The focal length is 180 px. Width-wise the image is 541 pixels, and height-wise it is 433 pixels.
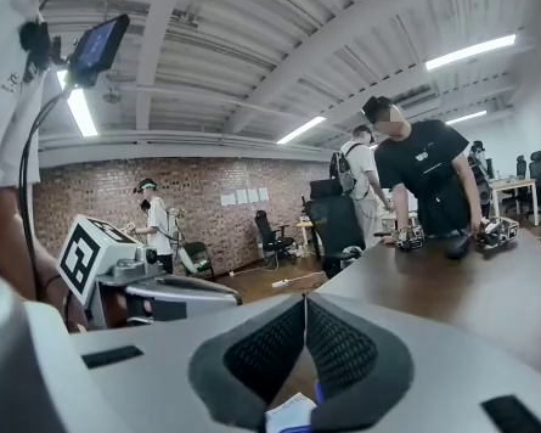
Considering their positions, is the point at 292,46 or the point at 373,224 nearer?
the point at 373,224

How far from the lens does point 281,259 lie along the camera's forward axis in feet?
13.12

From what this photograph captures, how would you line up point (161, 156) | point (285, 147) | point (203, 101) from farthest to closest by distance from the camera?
point (285, 147), point (161, 156), point (203, 101)

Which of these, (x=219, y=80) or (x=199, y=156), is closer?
(x=219, y=80)

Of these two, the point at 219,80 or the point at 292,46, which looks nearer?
the point at 292,46

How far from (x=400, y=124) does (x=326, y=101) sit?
9.919ft

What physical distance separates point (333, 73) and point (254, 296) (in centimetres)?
356.5

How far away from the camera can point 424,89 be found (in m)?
2.37

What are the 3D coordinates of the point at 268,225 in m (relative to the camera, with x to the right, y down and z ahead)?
(-0.053, 0.189, 3.809)

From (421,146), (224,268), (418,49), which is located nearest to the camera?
(421,146)

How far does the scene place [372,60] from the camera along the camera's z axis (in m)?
1.88

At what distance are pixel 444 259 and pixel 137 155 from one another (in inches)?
156.69

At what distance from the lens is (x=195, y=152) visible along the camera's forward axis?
3.41 metres

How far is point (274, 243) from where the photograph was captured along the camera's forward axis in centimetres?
361.8

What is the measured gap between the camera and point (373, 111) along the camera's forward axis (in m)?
0.71

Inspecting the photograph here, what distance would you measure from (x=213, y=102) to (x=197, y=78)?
2.114 ft

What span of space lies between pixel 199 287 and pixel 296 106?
3.79 meters

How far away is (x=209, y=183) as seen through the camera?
3.64 metres

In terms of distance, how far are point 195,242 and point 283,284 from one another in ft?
5.87

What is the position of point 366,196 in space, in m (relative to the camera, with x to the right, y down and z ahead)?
(0.867, -0.178, 1.501)

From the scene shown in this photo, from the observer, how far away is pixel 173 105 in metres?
2.61

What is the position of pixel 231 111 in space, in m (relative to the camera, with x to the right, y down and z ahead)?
(-0.779, -1.936, 3.132)

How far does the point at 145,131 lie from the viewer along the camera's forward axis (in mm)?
2494
